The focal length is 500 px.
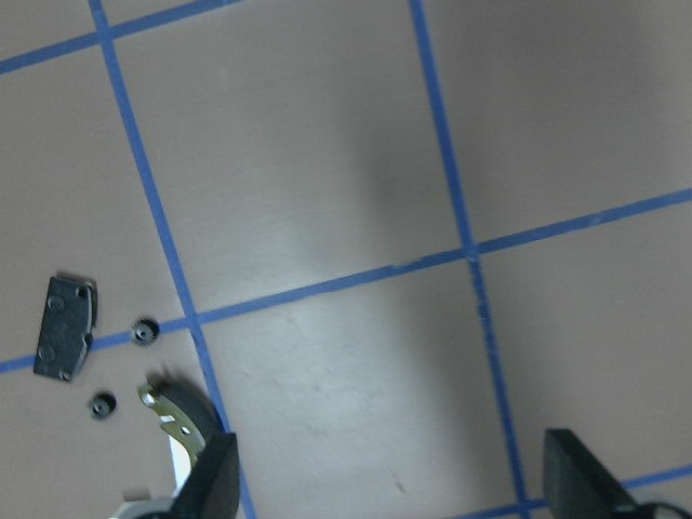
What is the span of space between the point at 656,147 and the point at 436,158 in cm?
17.4

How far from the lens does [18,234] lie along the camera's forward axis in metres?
0.42

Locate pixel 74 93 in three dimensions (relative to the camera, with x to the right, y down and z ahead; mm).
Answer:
(-220, -134, 400)

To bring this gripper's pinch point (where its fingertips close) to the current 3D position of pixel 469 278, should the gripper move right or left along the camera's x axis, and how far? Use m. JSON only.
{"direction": "right", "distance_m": 0.088}

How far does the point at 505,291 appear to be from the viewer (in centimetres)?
41.6

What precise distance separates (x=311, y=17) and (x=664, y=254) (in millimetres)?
340

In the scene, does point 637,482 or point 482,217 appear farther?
point 637,482

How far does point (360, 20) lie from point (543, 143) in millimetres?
172

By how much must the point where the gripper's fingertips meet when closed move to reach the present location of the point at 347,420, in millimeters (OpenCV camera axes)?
(-13, 81, 277)

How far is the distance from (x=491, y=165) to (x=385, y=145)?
8.6cm

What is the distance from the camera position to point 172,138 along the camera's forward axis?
0.40 m

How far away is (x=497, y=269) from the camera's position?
413 millimetres

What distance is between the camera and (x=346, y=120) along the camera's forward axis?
0.40 m

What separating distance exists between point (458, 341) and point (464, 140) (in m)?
0.17

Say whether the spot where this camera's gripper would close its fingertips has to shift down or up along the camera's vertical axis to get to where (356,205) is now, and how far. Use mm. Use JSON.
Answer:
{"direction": "up", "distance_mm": 103}

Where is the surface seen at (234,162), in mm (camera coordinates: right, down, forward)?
(-93, -80, 405)

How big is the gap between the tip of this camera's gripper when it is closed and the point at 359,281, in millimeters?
261

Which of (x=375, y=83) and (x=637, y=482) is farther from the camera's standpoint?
(x=637, y=482)

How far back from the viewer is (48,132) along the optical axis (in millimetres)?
405

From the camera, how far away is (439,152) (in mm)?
400

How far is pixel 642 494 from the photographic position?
17.35 inches

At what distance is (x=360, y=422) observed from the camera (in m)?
0.44

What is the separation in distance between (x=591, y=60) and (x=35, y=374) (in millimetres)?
530

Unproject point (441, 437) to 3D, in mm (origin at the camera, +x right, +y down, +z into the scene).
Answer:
(81, 153, 437)

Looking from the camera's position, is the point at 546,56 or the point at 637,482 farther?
the point at 637,482
